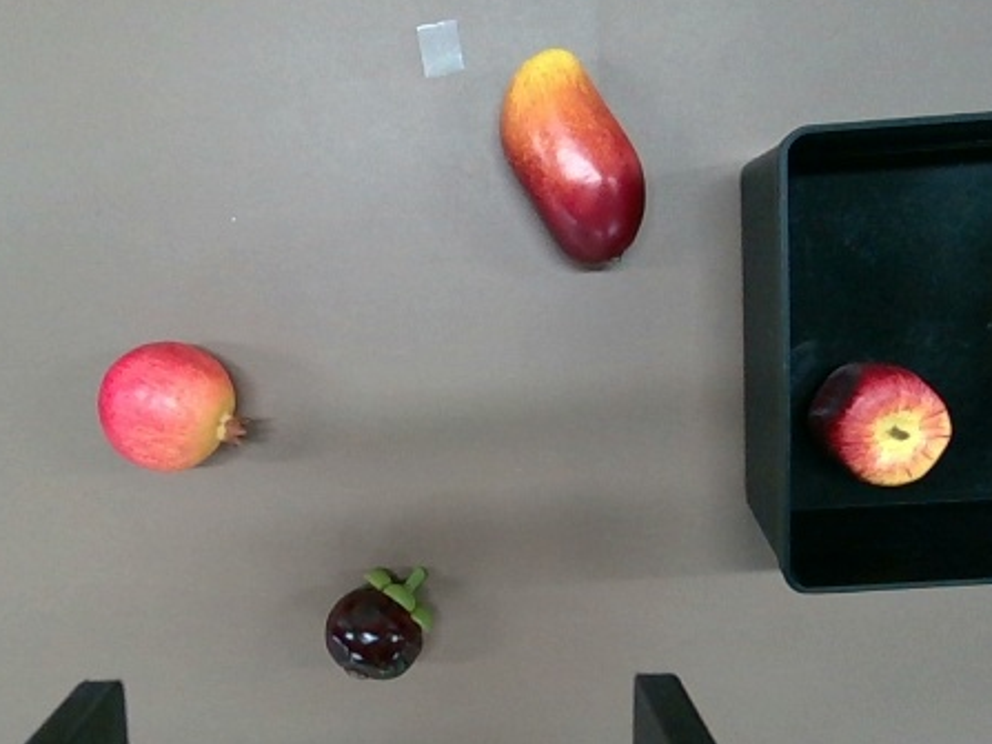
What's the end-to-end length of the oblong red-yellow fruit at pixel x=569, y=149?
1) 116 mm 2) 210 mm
1) 116 mm
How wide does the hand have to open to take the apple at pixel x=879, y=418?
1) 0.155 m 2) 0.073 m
2) 0.073 m
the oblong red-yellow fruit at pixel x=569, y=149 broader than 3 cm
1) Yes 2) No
1) Yes
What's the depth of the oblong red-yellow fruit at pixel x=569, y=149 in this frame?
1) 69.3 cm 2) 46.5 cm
2) 46.5 cm
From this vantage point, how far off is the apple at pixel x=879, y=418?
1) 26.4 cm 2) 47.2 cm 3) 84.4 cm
2) 47.2 cm
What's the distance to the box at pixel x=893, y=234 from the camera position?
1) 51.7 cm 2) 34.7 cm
1) 51.7 cm
